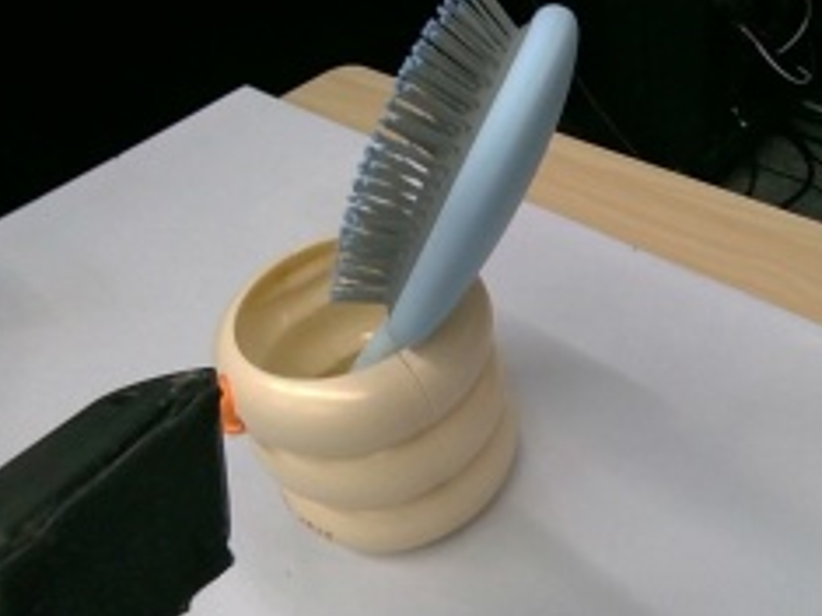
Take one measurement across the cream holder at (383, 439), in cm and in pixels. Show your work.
Actual span ~ 12.3 cm
Edge pixels: (329, 239), (398, 546)
Span in pixels = sqrt((398 - 329)**2 + (546 - 239)**2) = 315 px
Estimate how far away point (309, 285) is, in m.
0.305
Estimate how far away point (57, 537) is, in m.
0.060
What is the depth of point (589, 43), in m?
1.439
